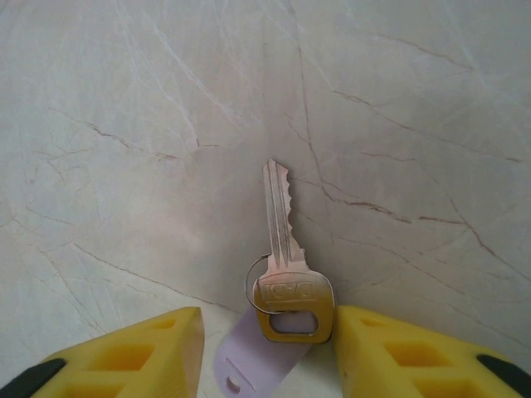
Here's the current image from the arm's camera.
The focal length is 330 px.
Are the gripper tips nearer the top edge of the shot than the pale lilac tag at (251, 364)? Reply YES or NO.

YES.

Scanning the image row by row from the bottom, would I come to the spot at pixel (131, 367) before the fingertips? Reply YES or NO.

YES.

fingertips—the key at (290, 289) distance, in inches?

The gap is 0.5 inches.

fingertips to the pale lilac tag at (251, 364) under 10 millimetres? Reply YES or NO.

NO.

